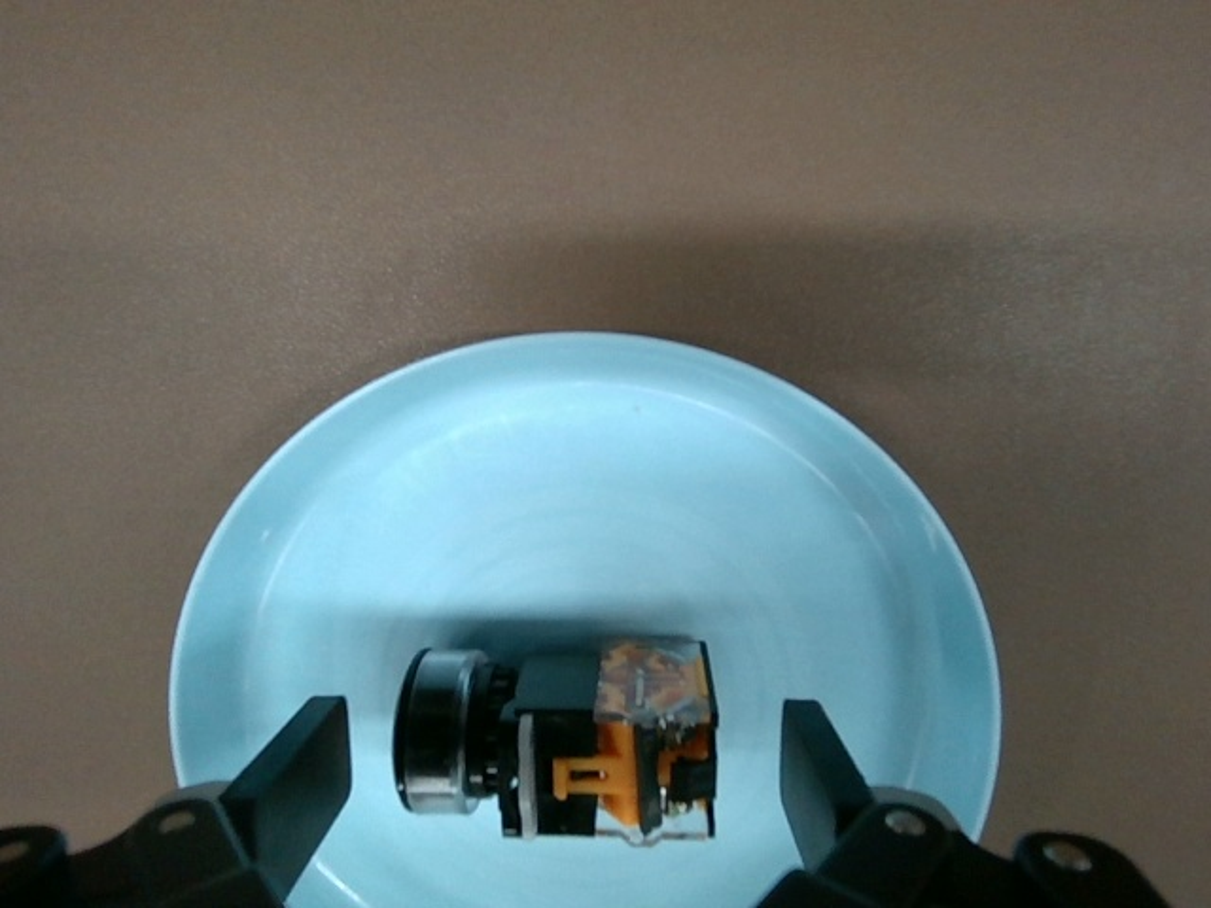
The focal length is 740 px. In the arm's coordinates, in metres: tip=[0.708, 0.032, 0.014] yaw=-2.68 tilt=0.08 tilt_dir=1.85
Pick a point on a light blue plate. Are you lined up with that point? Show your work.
Light blue plate: at (515, 496)
Going straight down, the gripper lands at: (565, 739)
Gap right in the picture ≈ -0.010 m
Gap up in the picture ≈ 0.054 m
Picture right, in the arm's axes = (cos(yaw), sin(yaw)) = (cos(-2.68), sin(-2.68)) = (-0.895, -0.445)
Picture up, in the arm's axes = (-sin(yaw), cos(yaw)) = (0.445, -0.895)
Move = gap right · picture right + gap up · picture up = -0.010 · (-0.895, -0.445) + 0.054 · (0.445, -0.895) = (0.033, -0.044) m
Target = tip + move = (0.708, 0.032) + (0.033, -0.044) = (0.741, -0.012) m
Length of the move = √(0.033² + (-0.044)²) = 0.055 m
Lined up (within 0.02 m)? 0.055 ≥ 0.02, so no
